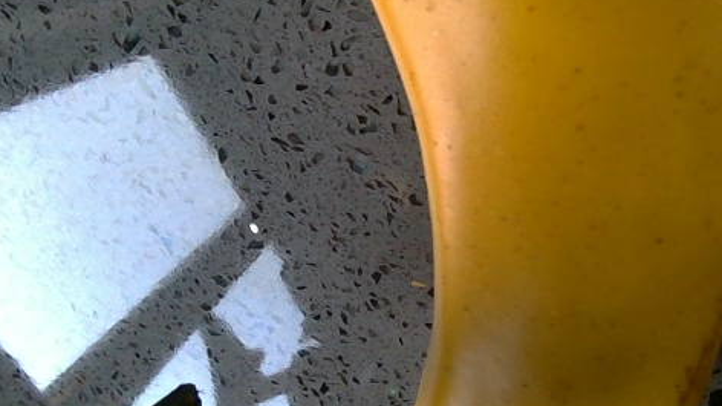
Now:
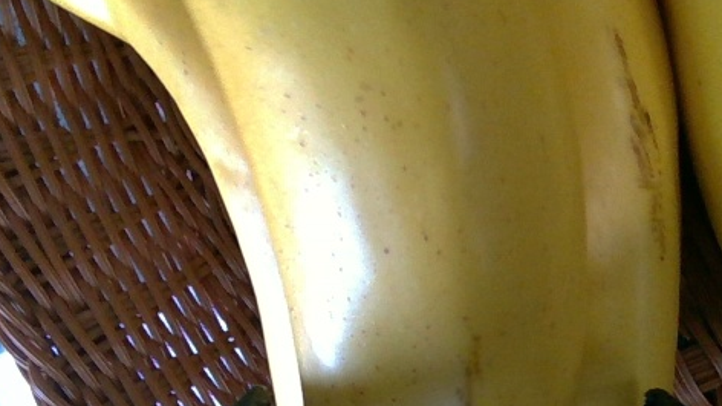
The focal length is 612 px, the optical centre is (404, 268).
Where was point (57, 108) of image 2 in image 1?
out of view
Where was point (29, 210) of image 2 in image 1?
out of view
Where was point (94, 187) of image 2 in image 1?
out of view
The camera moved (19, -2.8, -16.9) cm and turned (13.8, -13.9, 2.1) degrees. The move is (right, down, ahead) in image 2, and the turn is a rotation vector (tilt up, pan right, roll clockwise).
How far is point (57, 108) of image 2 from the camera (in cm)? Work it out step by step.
Match in image 1: out of view, so can't triangulate
Depth ≈ 17.5 cm
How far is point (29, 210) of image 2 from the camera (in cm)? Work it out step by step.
Match in image 1: out of view, so can't triangulate
Depth ≈ 16.8 cm
